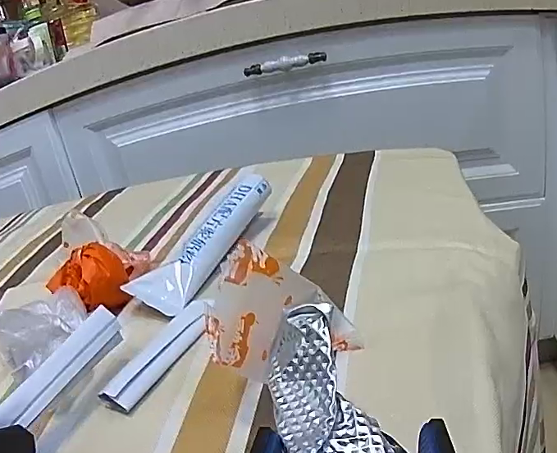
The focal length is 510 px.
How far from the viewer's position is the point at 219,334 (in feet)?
0.622

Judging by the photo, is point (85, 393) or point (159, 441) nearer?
point (159, 441)

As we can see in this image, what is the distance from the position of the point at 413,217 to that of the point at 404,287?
0.089 m

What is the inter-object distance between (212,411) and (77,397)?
0.262ft

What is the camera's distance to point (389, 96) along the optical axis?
726 mm

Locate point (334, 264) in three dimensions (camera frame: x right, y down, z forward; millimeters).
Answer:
(32, 22, 287)

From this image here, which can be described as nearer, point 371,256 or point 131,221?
point 371,256

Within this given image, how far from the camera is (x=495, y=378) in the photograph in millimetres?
179

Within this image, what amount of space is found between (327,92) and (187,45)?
21.9cm

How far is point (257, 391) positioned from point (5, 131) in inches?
30.55

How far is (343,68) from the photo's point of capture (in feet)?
2.353

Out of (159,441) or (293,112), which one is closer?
(159,441)

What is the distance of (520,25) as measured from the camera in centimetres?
65.7

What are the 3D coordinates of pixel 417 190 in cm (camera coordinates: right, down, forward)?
(10.3, -2.8, 36.7)

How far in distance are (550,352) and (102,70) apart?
0.985 meters

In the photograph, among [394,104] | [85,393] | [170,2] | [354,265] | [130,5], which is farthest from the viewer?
[130,5]

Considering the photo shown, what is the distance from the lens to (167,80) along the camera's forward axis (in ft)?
2.418

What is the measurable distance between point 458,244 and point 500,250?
0.025 metres

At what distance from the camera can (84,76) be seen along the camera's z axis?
728mm

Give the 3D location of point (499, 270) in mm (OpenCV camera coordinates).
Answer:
(120, 21, 254)

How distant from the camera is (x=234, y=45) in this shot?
70.9 cm

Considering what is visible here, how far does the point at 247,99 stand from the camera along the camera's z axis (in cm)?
74.8

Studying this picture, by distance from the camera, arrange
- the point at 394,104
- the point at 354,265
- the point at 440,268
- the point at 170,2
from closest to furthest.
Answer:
the point at 440,268
the point at 354,265
the point at 394,104
the point at 170,2
